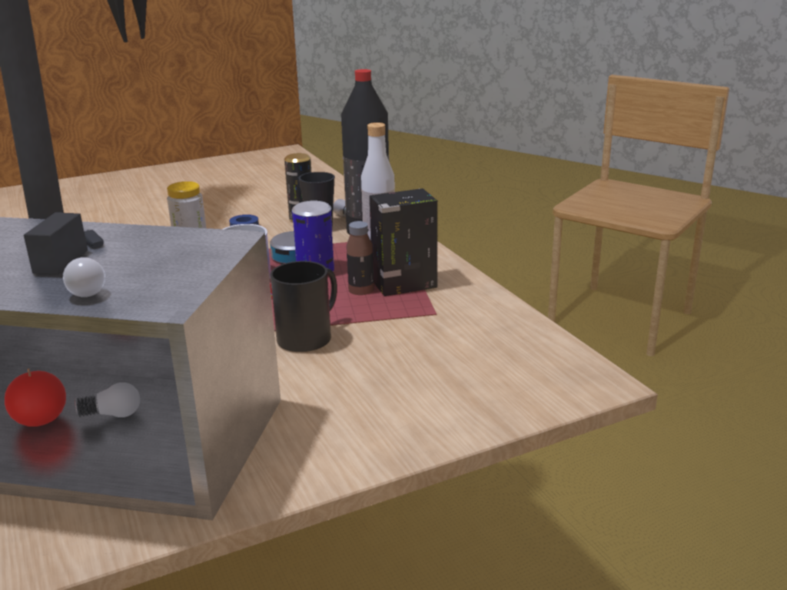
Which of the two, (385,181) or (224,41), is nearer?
(385,181)

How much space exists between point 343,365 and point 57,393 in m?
0.378

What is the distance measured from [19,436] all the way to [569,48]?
13.893 feet

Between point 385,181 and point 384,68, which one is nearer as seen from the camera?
point 385,181

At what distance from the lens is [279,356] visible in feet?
3.935

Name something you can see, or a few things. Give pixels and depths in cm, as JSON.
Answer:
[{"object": "bulb", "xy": [110, 402], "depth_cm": 101.3}, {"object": "bottle", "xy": [360, 260], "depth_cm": 134.3}]

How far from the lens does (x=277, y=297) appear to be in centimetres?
118.0

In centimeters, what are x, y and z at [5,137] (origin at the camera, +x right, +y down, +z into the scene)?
(-88.6, -35.9, 189.0)

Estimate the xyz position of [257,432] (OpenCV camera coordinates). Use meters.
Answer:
(-0.166, 0.169, 1.014)

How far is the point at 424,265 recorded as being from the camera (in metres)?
1.364

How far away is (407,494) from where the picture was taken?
223.0cm

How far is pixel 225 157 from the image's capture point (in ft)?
6.944

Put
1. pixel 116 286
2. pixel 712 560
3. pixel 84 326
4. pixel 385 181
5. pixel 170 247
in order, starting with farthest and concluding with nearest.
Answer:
pixel 712 560, pixel 385 181, pixel 170 247, pixel 116 286, pixel 84 326

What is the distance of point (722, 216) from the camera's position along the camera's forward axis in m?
4.048

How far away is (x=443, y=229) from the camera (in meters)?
3.965

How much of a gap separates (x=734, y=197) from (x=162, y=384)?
3.857 m

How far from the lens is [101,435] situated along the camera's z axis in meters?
1.002

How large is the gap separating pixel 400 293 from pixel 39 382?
1.920 feet
